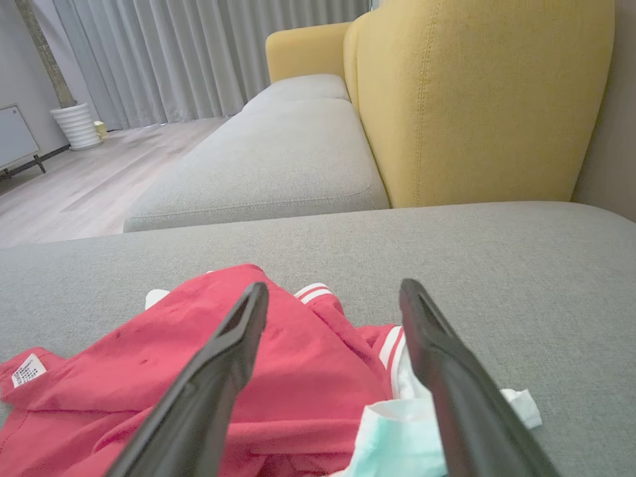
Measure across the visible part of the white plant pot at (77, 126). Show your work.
True span ≈ 28.7 cm
Edge pixels: (63, 132), (93, 120)
Span in pixels = √((93 − 63)² + (132 − 120)²) = 32 px
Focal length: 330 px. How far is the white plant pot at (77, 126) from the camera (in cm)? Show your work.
Depth = focal length × true span / span in pixels = 330 × 28.7 / 32 = 296.0 cm
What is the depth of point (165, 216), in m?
0.652
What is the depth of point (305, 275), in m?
0.341
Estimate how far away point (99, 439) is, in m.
0.195
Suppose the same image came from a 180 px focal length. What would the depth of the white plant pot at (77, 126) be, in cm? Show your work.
Depth = focal length × true span / span in pixels = 180 × 28.7 / 32 = 161.4 cm
